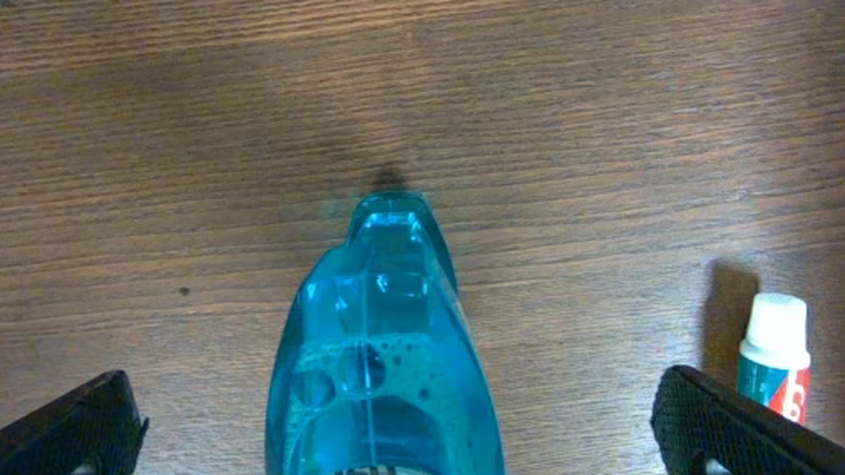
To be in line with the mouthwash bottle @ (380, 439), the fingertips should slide 0.2 cm left.
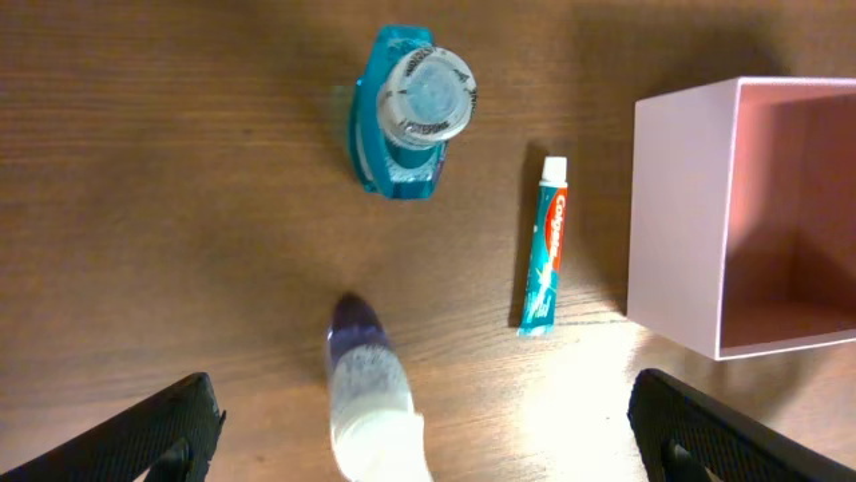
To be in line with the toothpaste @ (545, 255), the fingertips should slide 9.1 cm right.
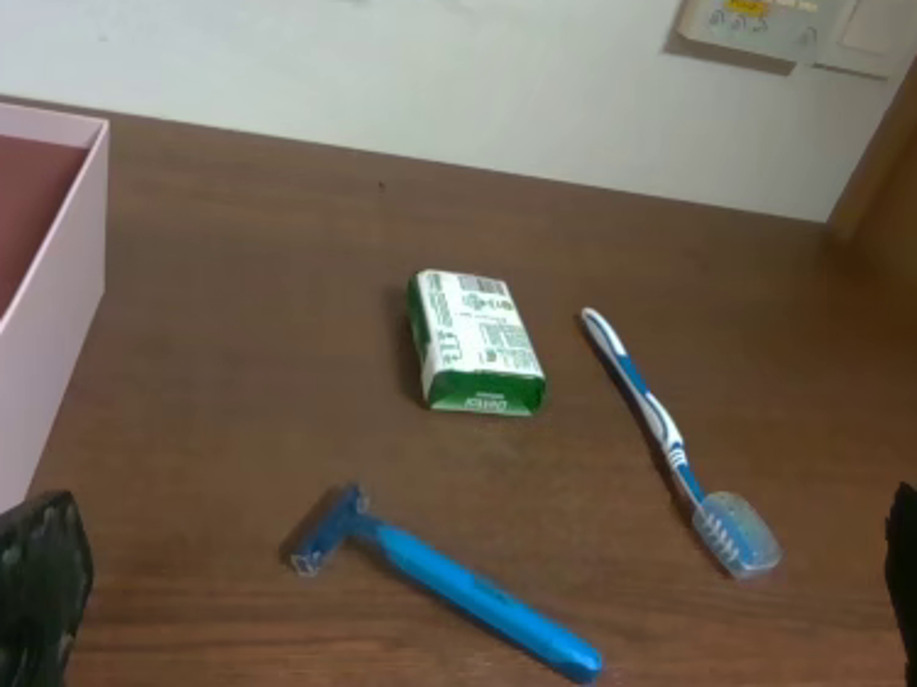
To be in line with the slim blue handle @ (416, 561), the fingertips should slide 1.9 cm left.
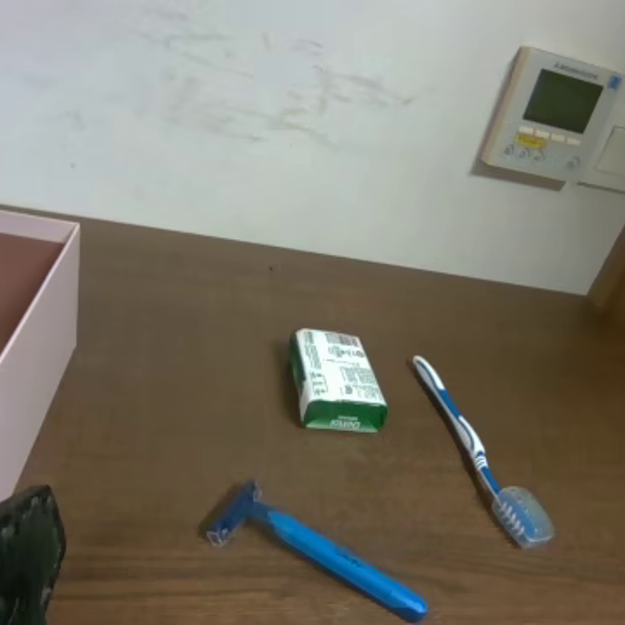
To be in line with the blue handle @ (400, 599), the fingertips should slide 3.3 cm right.
